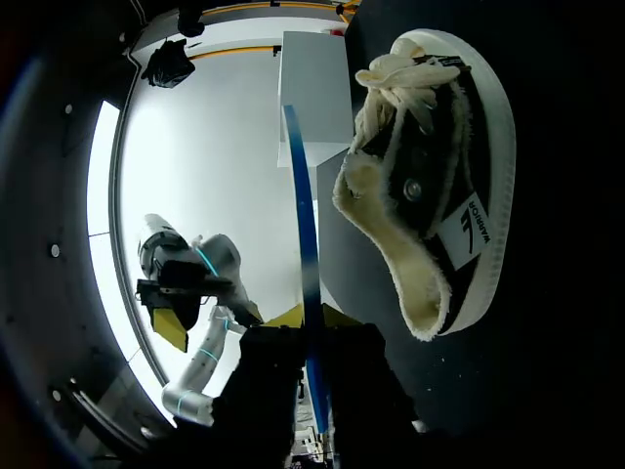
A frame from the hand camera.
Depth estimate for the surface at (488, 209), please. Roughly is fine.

Maybe 9 cm.

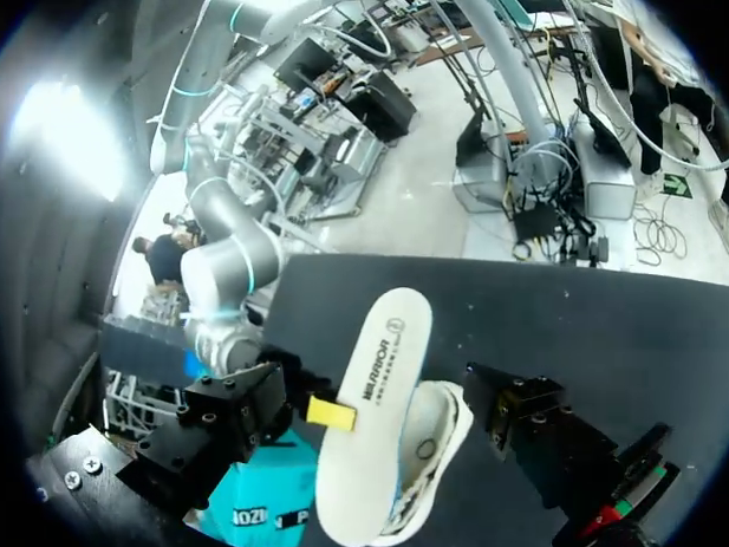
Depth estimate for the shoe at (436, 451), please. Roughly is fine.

Maybe 19 cm.

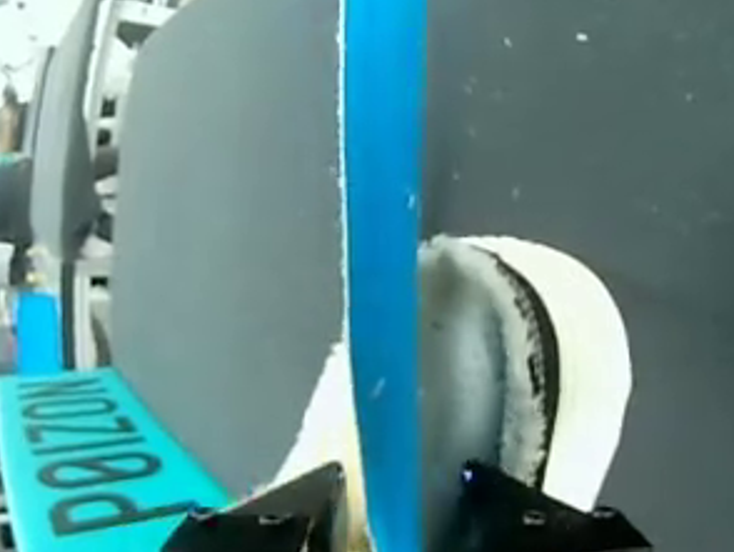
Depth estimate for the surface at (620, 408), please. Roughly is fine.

Maybe 14 cm.

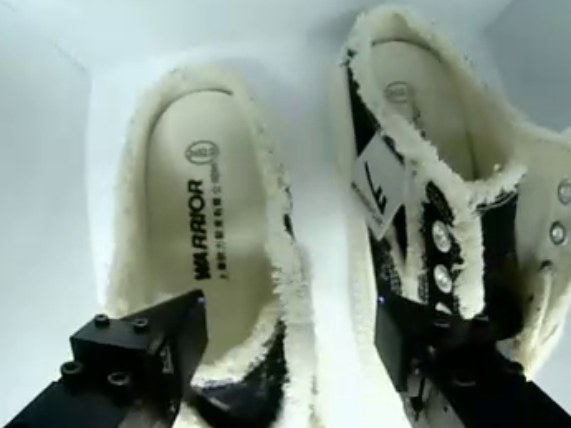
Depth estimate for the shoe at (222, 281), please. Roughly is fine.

Maybe 17 cm.

